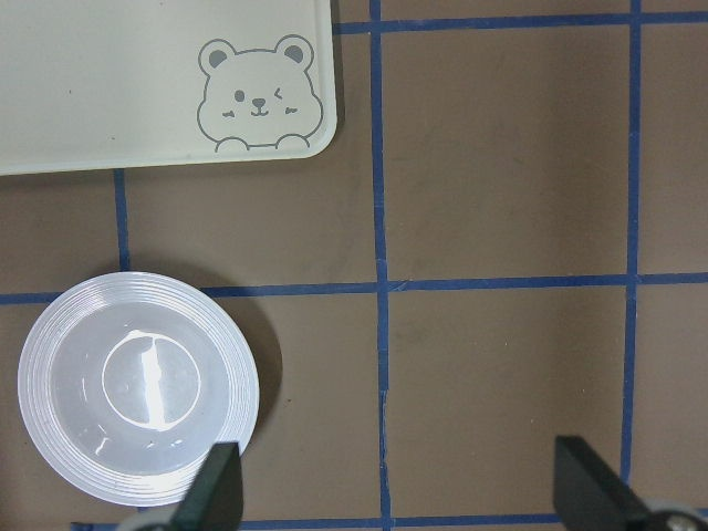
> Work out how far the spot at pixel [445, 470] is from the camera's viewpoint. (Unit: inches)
Depth: 20.2 inches.
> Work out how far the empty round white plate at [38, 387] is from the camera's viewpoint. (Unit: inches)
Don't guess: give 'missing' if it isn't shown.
The camera is 18.7 inches from the empty round white plate at [38, 387].
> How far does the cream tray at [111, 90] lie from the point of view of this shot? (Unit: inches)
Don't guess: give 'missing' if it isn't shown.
I'd estimate 18.7 inches.
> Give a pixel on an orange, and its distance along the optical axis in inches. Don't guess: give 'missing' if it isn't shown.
missing
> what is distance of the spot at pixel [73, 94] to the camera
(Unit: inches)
About 18.7 inches.
